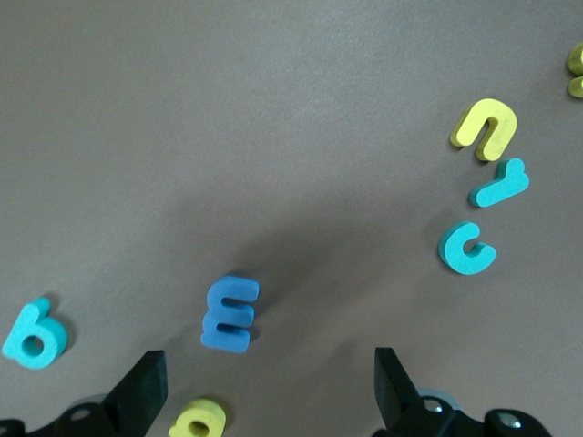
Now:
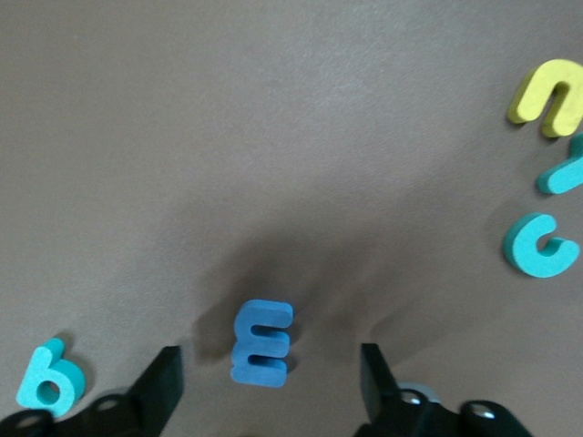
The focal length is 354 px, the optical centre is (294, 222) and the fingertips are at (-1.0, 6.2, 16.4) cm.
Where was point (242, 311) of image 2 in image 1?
[215, 285]
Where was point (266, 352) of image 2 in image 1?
[233, 322]
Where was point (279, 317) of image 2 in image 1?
[246, 292]
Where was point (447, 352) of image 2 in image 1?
[387, 332]
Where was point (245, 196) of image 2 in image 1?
[226, 185]
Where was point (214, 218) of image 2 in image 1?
[197, 202]
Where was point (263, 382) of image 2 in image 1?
[228, 348]
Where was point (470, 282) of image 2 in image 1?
[409, 274]
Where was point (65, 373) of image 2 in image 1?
[49, 330]
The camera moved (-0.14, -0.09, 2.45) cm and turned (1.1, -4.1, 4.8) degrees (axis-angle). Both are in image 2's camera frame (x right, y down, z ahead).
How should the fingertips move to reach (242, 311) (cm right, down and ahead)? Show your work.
In image 1: (215, 285)
Lens distortion: small
Without the rotation = (215, 285) rotated by (-1.1, 4.1, -4.8) degrees = (247, 296)
Parallax in y = 296 − 311 = -15 px
Pixels from centre = 296 − 222 = 74 px
Depth = (focal length × move down − pixels from centre × move ahead) / parallax = (354 × (-0.09) − 74 × 2.45) / (-15) = (-31.86 − 181.3) / (-15) = -213.16 / (-15) = 14.2 cm
Right of the camera = (x − centre x) × depth / focal length = (242 − 294) × 14.2 / 354 = -2.1 cm
Down from the camera = (y − centre y) × depth / focal length = (311 − 222) × 14.2 / 354 = 3.6 cm
Offset = (right, down, depth) − fingertips = (-2.1, 3.6, 14.2) − (-1.0, 6.2, 16.4) = (-1.1, -2.6, -2.2) cm
Would the fingertips close on that exact spot? no
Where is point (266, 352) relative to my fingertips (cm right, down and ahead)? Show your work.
In image 1: (233, 322)
Lens distortion: small
Without the rotation = (233, 322) rotated by (-1.1, 4.1, -4.8) degrees = (267, 332)
Parallax in y = 332 − 352 = -20 px
Pixels from centre = 332 − 222 = 110 px
Depth = (focal length × move down − pixels from centre × move ahead) / parallax = (354 × (-0.09) − 110 × 2.45) / (-20) = (-31.86 − 269.5) / (-20) = -301.36 / (-20) = 15.1 cm
Right of the camera = (x − centre x) × depth / focal length = (266 − 294) × 15.1 / 354 = -1.2 cm
Down from the camera = (y − centre y) × depth / focal length = (352 − 222) × 15.1 / 354 = 5.5 cm
Offset = (right, down, depth) − fingertips = (-1.2, 5.5, 15.1) − (-1.0, 6.2, 16.4) = (-0.2, -0.7, -1.3) cm
Would the fingertips close on that exact spot? yes
